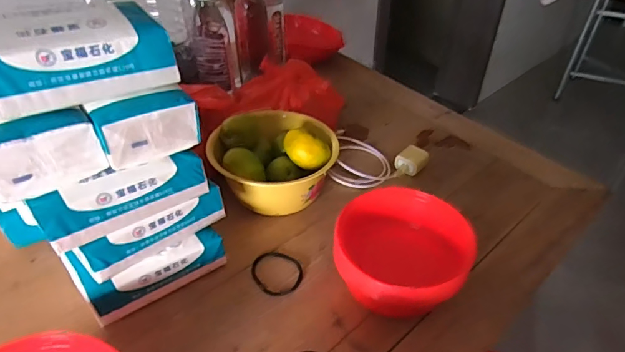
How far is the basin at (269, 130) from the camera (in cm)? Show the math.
Endpoints: (205, 154), (339, 154)
Physical span ≈ 20.1 cm
Span in the image = 339 - 205 = 134 px
Focal length ≈ 430 px
Distance from the camera = focal length · physical span / span in the image = 430 · 20.1 / 134 = 64.5 cm
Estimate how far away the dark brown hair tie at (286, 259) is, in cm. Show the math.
Endpoints: (250, 272), (304, 272)
Physical span ≈ 7.1 cm
Span in the image = 304 - 250 = 54 px
Distance from the camera = focal length · physical span / span in the image = 430 · 7.1 / 54 = 56.5 cm
